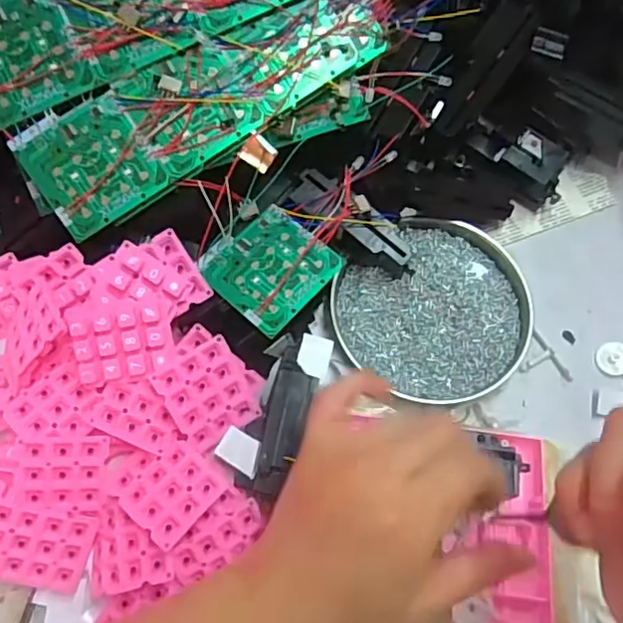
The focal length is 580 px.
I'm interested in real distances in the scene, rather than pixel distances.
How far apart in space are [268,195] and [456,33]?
16.6 cm

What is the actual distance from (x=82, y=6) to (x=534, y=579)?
431 mm

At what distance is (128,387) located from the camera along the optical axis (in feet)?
1.171

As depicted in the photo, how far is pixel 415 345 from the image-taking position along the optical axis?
1.322 feet

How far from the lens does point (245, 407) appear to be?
14.79 inches

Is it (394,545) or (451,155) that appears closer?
(394,545)

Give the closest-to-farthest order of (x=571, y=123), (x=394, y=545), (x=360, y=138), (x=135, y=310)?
(x=394, y=545)
(x=135, y=310)
(x=360, y=138)
(x=571, y=123)

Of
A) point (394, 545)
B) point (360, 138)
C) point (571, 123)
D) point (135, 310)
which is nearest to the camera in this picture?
point (394, 545)

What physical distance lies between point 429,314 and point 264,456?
0.490 ft

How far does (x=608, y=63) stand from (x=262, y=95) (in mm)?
245

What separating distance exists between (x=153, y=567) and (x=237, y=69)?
30.7 cm

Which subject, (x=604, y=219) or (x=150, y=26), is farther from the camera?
(x=604, y=219)

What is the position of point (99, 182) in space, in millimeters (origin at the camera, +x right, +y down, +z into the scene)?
(-135, -82, 369)

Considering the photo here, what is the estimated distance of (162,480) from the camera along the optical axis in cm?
34.7

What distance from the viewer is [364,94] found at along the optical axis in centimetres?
38.7

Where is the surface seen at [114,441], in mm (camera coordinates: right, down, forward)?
(-119, 79, 351)

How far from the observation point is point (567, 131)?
1.462ft

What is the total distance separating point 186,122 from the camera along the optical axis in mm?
371

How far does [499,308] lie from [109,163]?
0.278 meters

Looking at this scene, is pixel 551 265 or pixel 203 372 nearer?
pixel 203 372

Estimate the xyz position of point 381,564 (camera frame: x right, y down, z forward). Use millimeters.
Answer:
(27, 99, 226)

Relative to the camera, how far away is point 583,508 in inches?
7.31

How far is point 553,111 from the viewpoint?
447 millimetres
